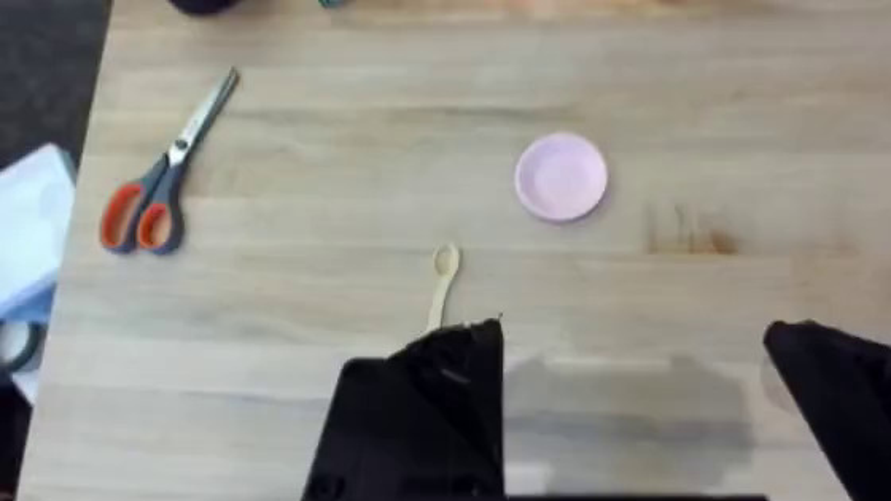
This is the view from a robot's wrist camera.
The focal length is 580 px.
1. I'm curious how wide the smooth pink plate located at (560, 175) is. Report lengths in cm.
8.0 centimetres.
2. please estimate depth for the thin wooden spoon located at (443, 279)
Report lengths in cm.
49.8 centimetres.
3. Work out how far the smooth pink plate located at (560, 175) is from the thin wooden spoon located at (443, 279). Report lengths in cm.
13.4 centimetres.
